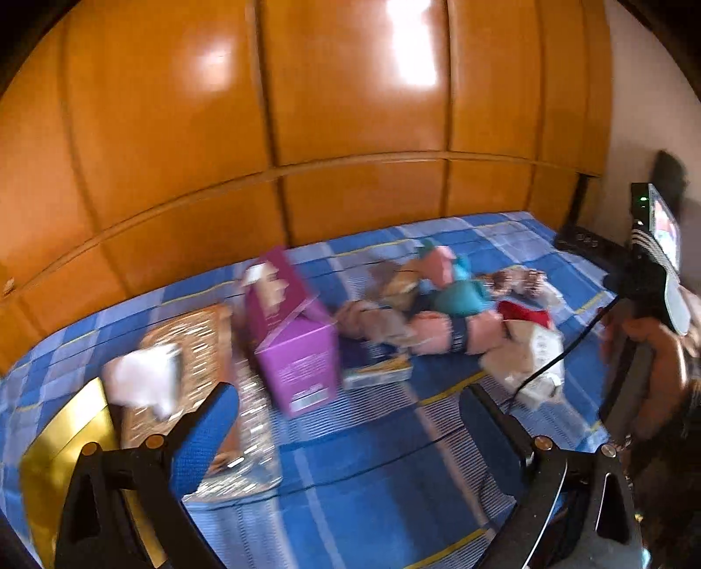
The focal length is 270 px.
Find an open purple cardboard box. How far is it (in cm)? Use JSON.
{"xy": [294, 346], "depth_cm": 20.2}
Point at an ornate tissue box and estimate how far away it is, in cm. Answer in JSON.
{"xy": [193, 363], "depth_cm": 19.2}
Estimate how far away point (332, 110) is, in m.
0.394
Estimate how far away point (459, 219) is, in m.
0.610
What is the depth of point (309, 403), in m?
0.259
